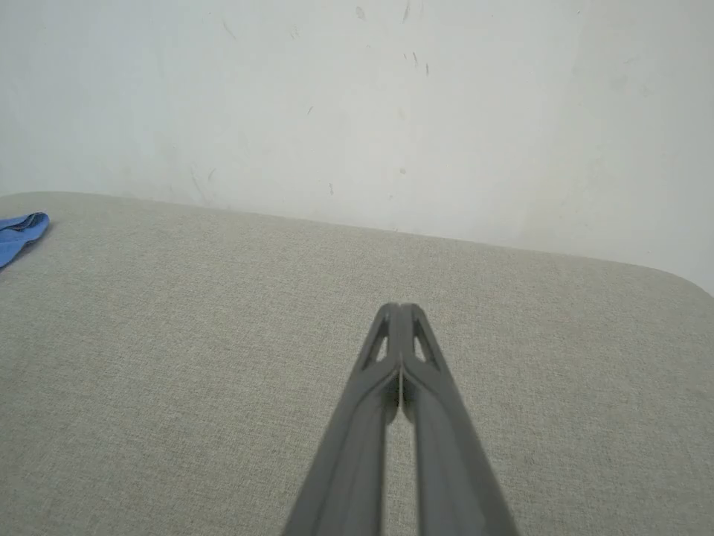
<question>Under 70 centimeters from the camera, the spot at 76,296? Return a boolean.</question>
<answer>true</answer>
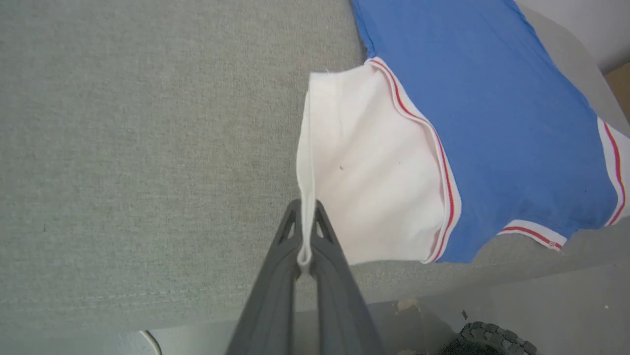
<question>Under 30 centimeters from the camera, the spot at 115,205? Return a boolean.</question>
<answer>true</answer>
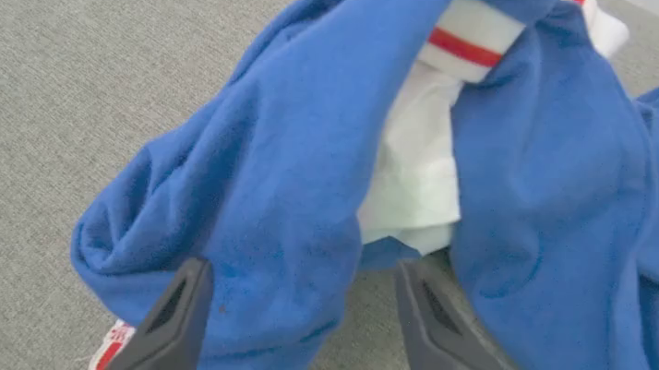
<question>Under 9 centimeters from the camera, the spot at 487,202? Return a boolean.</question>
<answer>false</answer>
